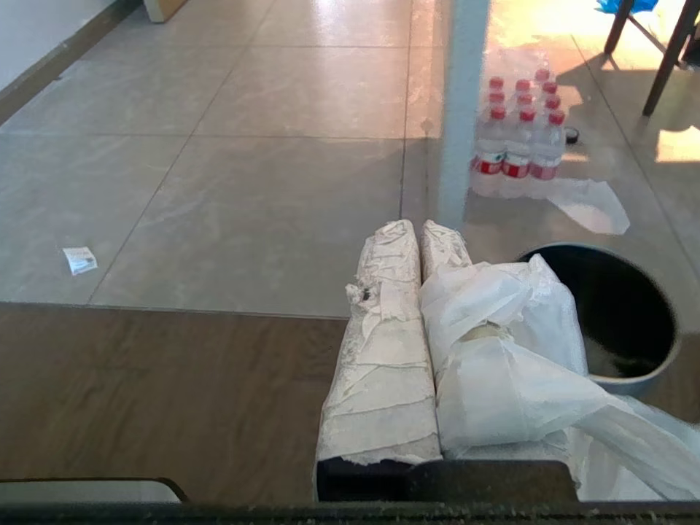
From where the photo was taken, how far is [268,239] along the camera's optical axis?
1.086 meters

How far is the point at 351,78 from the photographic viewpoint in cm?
161.8

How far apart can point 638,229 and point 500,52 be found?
0.591 metres

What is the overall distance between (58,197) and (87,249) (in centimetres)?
25.1

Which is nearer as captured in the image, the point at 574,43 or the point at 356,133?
the point at 356,133

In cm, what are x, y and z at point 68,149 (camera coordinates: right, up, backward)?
(-81.3, 32.8, -140.0)

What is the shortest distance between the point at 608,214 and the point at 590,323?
567mm

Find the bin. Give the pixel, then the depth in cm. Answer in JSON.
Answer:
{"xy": [607, 313], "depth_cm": 61.8}

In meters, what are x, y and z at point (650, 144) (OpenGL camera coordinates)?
(0.855, 0.338, -1.289)

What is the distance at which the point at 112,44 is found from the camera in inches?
75.15

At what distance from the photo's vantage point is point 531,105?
3.460 feet

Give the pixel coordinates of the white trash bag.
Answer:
(512,364)

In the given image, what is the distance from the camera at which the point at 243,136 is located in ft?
4.575

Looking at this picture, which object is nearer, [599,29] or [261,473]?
[261,473]

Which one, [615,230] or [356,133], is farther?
[356,133]

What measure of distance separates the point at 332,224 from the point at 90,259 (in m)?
0.546

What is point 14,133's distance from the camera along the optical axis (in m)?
1.480

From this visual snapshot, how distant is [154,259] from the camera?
1068 millimetres

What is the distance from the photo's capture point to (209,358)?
0.881m
